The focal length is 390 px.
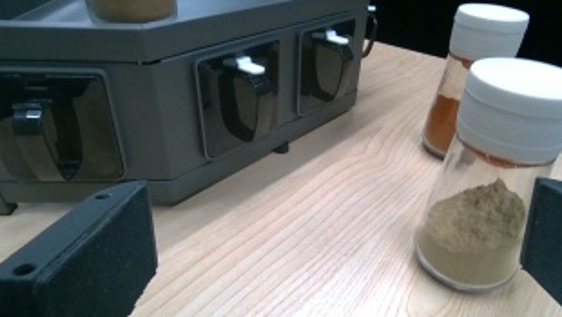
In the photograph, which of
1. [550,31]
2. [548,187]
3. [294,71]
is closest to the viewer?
[548,187]

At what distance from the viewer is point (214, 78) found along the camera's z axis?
31.1 centimetres

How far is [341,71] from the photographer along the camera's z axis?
1.317 feet

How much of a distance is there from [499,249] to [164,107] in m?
0.244

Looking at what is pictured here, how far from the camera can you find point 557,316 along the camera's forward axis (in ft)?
0.787

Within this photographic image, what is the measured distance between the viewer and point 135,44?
26.3 centimetres

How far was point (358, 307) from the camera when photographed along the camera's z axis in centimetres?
24.7

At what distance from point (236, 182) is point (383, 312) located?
0.175 metres

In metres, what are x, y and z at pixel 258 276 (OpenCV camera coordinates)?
(-0.015, 0.081, 0.268)

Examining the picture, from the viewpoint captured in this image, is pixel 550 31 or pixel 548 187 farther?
pixel 550 31

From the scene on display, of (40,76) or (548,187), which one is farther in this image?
(40,76)

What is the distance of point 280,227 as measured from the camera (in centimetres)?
31.1

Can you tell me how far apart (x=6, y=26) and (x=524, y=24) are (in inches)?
15.58

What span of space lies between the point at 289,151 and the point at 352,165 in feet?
0.219

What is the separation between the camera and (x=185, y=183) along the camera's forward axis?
329 mm

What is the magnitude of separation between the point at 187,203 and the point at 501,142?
240 millimetres

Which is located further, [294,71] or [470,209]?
[294,71]

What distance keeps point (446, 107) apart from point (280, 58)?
0.170 m

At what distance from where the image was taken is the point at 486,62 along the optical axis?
233 mm

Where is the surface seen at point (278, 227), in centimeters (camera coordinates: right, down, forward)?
(-0.2, 5.4, 31.0)

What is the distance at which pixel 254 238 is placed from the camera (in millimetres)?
300

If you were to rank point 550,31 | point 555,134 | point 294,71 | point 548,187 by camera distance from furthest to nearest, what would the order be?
point 550,31 > point 294,71 > point 555,134 > point 548,187

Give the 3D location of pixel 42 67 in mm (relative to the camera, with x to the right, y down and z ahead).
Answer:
(-158, -60, 269)
